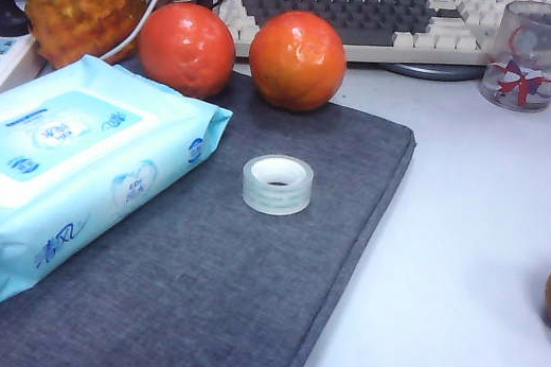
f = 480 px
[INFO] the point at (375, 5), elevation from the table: 5.2 cm
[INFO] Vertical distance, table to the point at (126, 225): 2.5 cm
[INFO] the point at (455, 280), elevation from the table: 0.0 cm
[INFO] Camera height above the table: 22.8 cm
